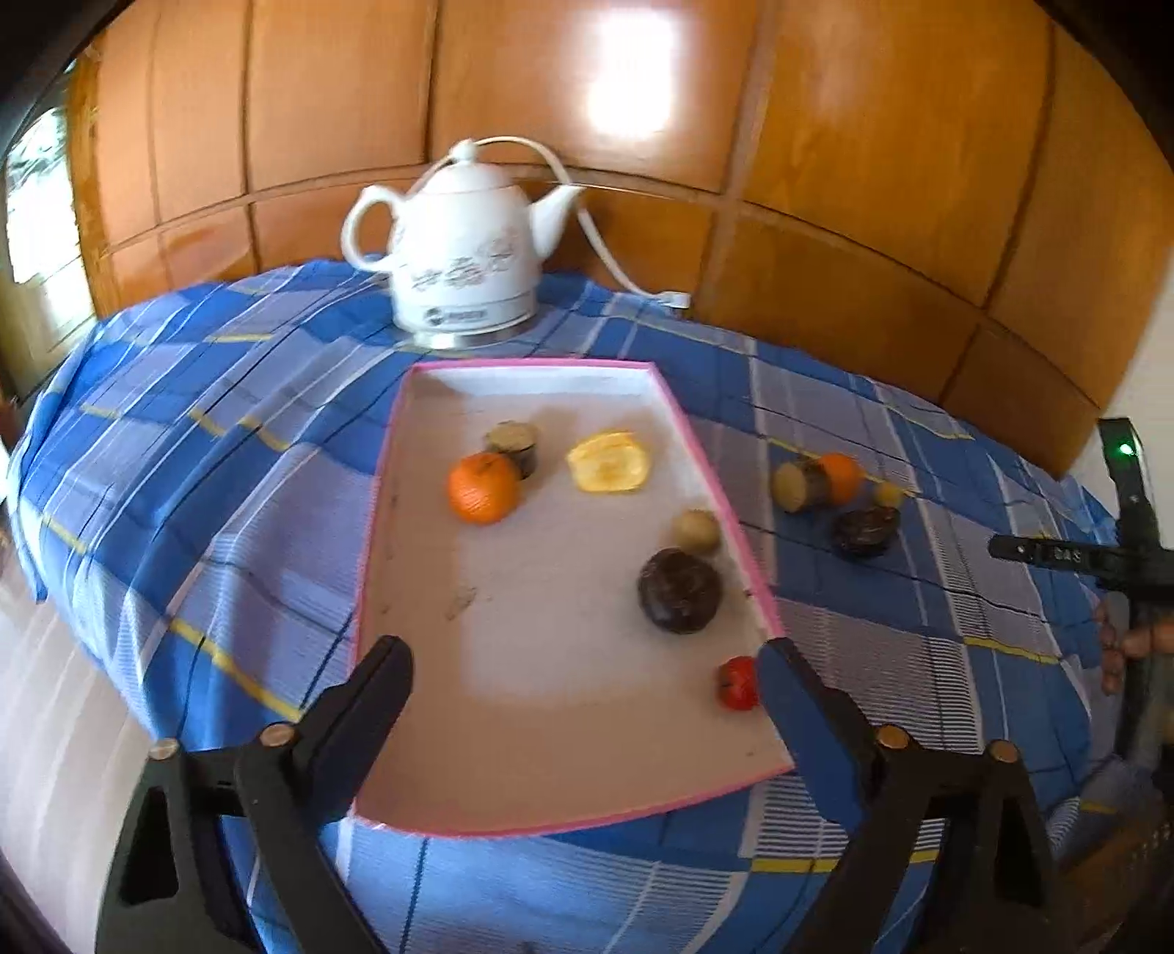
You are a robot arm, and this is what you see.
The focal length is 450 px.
**I need the width of the dark brown fruit at x=679, y=588. I need it in inches.**
The true width of the dark brown fruit at x=679, y=588 is 1.6 in.

**Between the blue checked cloth at x=230, y=581 and the white electric kettle at x=467, y=249, what's closest to the camera?**
Between the blue checked cloth at x=230, y=581 and the white electric kettle at x=467, y=249, the one that comes first in depth is the blue checked cloth.

**How much distance separates the camera from the pink-walled box at x=552, y=710 in inches?**
From the lens, the pink-walled box at x=552, y=710 is about 7.4 in away.

**how far away is the dark brown fruit at x=679, y=588 from the camera in this shot
I need it in inches.**
From the look of it, the dark brown fruit at x=679, y=588 is 8.2 in from the camera.

